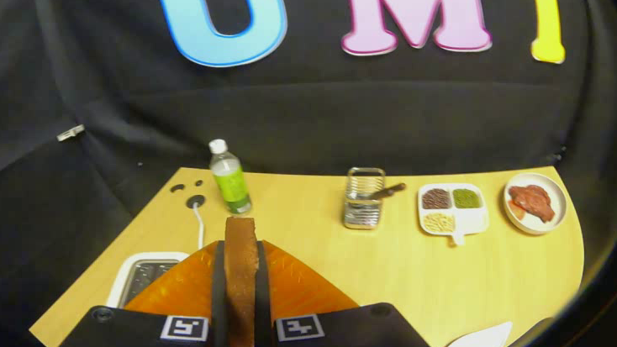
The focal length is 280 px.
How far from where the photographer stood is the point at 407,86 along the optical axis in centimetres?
55.0

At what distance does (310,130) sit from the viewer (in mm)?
666

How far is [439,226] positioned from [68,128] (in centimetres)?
110.5

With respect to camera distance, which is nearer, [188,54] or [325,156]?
[188,54]

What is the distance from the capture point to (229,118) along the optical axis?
676 mm

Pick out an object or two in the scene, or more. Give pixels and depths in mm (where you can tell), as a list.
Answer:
- white tray (452, 209): 524 mm
- bread slice (241, 280): 109 mm
- table (406, 275): 440 mm
- wire rack (364, 198)
- plate (535, 203)
- toaster (145, 275): 302 mm

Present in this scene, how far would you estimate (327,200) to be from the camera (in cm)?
63.1

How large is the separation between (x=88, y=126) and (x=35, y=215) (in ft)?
1.351

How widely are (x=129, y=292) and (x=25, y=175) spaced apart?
0.666 m

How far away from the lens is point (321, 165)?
2.412 feet

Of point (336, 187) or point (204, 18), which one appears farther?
point (336, 187)

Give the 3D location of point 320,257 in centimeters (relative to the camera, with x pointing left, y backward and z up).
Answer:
(-2.9, -50.1, -18.2)

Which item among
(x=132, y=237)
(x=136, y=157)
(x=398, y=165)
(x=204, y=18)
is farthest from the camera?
(x=136, y=157)

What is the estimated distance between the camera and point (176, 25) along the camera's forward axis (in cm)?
50.3

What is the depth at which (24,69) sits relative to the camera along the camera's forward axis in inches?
17.58

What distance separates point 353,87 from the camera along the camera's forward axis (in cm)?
57.1

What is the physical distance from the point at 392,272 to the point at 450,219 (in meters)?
0.171

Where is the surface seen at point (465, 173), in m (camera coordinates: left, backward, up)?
(-0.444, -0.684, -0.018)
